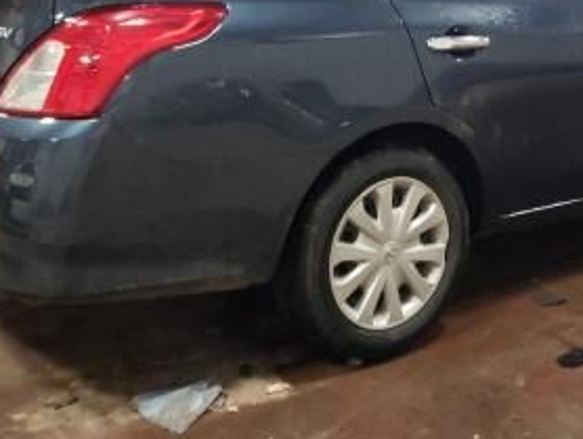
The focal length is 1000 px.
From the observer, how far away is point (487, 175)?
2.83 metres

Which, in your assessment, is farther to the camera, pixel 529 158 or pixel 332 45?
pixel 529 158

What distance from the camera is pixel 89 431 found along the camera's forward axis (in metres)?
2.54

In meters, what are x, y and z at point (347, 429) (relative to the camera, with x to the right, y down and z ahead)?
(0.14, 0.50, 2.48)

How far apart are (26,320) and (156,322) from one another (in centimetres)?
38

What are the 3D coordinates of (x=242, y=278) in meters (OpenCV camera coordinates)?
(-0.12, 0.14, 2.53)

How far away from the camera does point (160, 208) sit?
2.36 meters

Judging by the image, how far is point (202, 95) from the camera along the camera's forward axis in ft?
7.56

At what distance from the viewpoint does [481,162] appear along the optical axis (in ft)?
9.17

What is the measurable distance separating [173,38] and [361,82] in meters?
0.49

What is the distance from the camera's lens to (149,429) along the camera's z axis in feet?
8.32

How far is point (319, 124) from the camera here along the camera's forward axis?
2.45 m

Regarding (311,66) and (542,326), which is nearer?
(311,66)

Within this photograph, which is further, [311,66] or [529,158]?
[529,158]

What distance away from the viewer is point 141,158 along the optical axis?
2295mm

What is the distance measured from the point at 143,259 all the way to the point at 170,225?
0.10 meters

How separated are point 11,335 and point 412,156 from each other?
1.27m

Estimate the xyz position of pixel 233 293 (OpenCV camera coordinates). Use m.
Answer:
(-0.18, 0.23, 3.28)

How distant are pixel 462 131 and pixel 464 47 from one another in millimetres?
232

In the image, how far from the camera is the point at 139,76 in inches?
88.5

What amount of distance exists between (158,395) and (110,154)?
2.38ft
